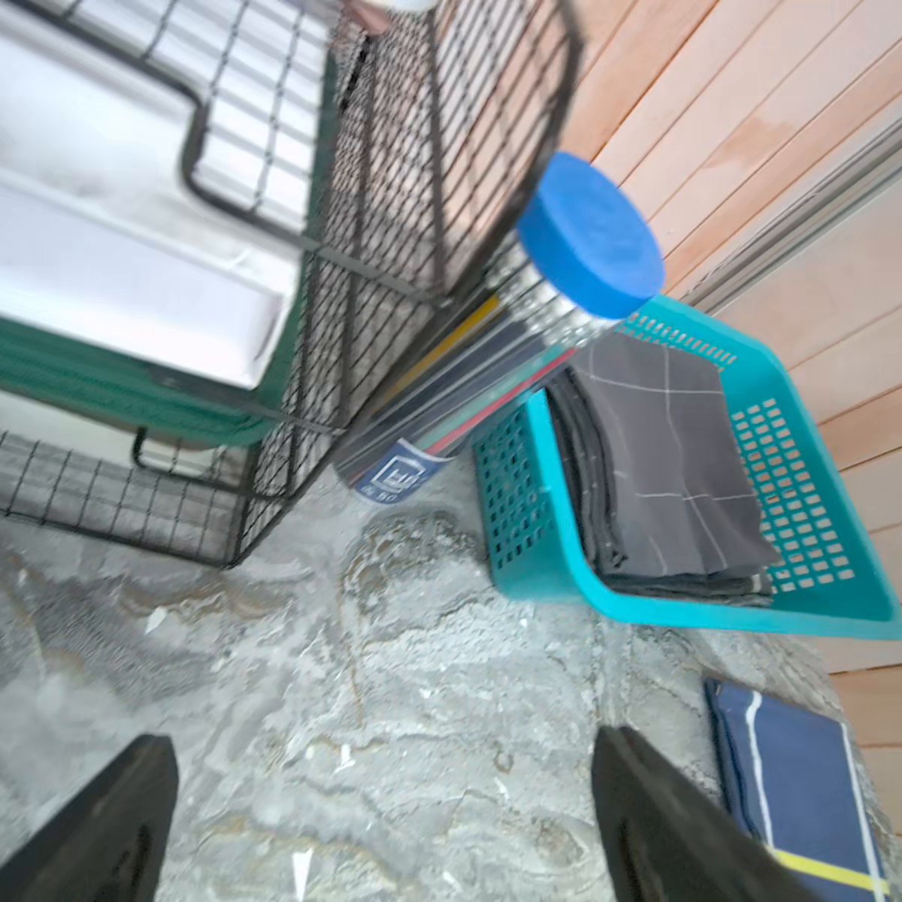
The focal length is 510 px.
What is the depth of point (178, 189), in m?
0.12
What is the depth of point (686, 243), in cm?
61.6
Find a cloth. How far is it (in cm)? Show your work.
Location: (685, 518)
Opposite edges: (659, 345), (690, 574)
Span in the image = √((690 - 659)² + (574 - 345)²) = 231 px
True span ≈ 18.1 cm
Depth = focal length × true span / span in the image = 510 × 18.1 / 231 = 40.0 cm
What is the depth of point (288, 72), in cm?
13.9
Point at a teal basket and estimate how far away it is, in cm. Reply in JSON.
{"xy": [835, 596], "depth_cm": 41.1}
